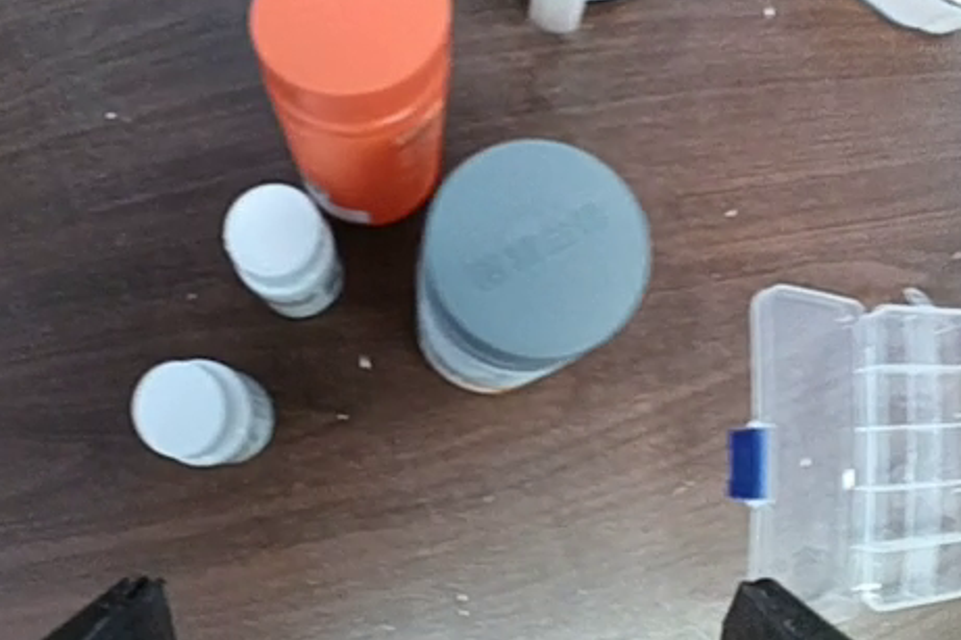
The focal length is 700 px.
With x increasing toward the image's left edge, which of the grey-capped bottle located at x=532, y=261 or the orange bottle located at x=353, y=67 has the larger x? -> the orange bottle
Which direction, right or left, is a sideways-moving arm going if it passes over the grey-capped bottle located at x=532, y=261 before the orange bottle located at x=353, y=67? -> left
